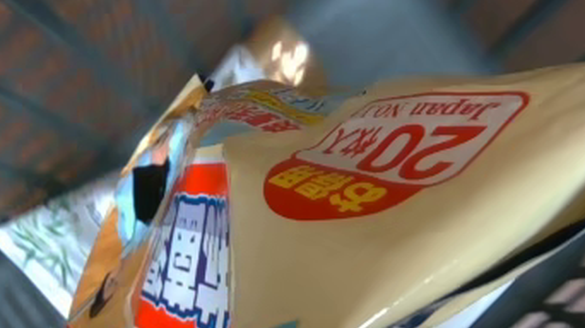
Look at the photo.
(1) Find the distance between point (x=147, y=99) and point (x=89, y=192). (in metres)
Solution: The distance separating point (x=147, y=99) and point (x=89, y=192) is roughly 0.060 metres.
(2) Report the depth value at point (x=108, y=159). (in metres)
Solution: The distance between the lens and point (x=108, y=159) is 0.339 metres.
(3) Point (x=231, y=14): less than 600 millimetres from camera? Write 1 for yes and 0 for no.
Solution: 1
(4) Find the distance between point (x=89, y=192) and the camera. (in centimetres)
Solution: The depth of point (x=89, y=192) is 30.0 centimetres.
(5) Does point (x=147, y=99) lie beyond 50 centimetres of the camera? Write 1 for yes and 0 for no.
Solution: 0
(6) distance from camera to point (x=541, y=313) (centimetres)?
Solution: Relative to the camera, point (x=541, y=313) sits at a depth of 30.2 centimetres.
